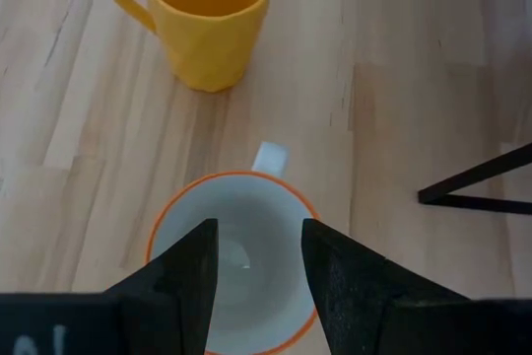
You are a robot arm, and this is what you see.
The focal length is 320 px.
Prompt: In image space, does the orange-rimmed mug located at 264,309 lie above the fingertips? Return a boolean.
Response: false

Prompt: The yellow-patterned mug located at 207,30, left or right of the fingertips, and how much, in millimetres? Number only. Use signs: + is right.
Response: -29

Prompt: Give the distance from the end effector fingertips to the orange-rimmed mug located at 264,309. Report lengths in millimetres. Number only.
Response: 61

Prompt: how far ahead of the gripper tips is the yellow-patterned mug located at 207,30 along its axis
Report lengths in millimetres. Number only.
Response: 124

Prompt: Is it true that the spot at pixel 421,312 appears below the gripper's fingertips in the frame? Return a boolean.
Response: true

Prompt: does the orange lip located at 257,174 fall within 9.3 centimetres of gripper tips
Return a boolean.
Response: true

